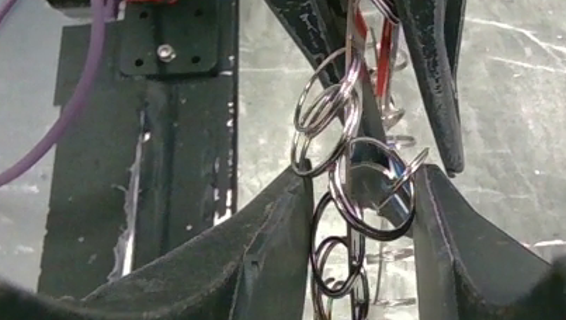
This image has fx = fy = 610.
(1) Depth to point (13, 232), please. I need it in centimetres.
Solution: Approximately 42.9 cm.
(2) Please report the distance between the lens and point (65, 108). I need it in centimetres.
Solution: It's about 42.6 cm away.
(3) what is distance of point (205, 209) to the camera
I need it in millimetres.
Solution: 421 mm.
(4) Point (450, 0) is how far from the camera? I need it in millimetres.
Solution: It's about 176 mm away.
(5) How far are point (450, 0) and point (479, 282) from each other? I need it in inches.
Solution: They're about 4.9 in apart.
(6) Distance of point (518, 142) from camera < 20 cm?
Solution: Nope
